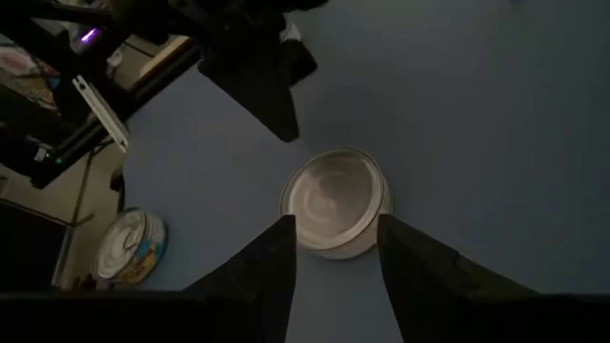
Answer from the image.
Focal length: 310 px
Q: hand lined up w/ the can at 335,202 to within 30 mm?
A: no
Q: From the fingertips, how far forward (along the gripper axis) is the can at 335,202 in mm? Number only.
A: 115
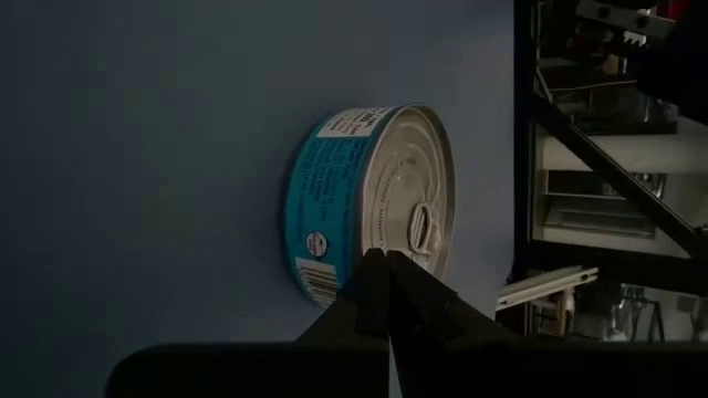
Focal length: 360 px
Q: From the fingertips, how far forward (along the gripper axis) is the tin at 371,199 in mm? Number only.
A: 14
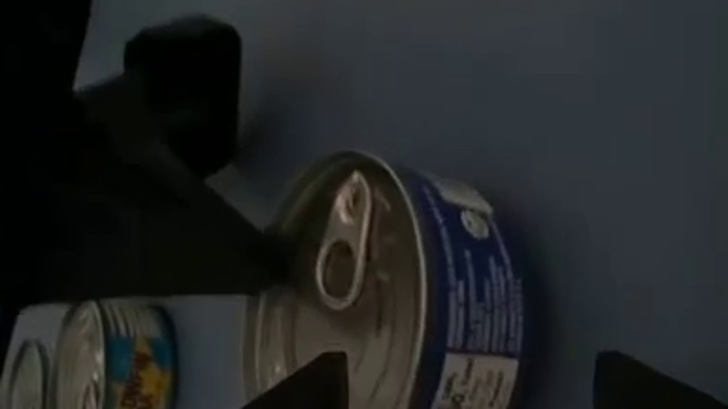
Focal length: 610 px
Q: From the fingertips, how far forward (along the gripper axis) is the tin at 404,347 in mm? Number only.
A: 20
